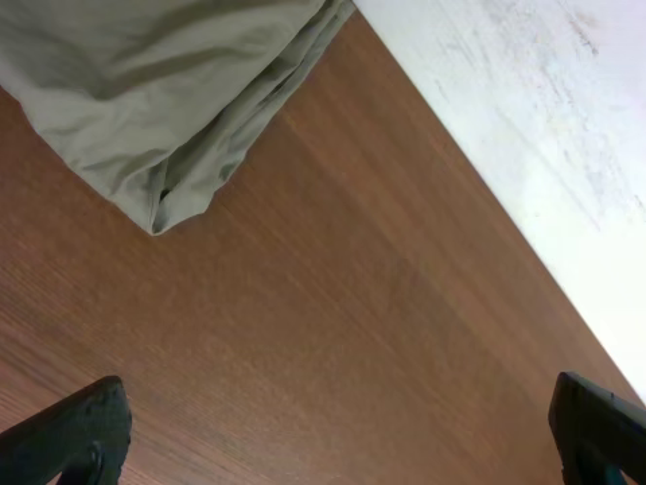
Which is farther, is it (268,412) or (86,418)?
(268,412)

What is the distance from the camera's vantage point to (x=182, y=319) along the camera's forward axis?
0.340 m

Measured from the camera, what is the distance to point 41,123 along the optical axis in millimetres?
279

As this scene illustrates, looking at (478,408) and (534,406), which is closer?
(478,408)

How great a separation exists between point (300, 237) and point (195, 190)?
108mm

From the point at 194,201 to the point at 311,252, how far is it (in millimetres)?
119

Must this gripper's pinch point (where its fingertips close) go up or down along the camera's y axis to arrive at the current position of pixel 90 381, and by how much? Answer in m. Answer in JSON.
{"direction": "down", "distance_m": 0.062}

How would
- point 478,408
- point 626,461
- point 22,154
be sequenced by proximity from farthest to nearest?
point 478,408, point 22,154, point 626,461

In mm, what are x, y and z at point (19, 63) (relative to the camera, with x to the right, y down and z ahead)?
(-179, -106, 266)

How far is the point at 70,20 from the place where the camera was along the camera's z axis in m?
0.294

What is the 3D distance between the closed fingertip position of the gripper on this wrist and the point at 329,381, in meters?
0.318

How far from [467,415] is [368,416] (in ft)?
0.454

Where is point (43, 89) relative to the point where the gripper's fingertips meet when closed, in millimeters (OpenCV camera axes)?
(-171, -126, 173)

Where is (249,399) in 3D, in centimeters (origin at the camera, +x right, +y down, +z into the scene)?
(-6.0, 12.9, 36.2)

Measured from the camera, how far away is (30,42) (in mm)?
276

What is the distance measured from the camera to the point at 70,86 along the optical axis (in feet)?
0.903

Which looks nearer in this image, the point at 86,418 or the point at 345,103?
the point at 86,418

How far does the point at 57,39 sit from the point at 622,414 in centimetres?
34.9

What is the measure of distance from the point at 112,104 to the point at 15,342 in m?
0.166

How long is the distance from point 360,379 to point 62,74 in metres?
0.336

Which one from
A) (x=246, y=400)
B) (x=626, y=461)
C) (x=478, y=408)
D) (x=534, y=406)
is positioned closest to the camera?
(x=626, y=461)

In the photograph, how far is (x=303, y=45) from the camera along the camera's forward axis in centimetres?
37.3

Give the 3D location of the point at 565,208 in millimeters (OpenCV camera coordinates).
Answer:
(270, -38, 472)

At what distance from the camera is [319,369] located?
395mm

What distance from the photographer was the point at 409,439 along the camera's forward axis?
1.446ft

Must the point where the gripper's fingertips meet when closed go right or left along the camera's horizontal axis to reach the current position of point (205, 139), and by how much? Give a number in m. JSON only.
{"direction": "left", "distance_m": 0.090}

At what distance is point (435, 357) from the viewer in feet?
1.518
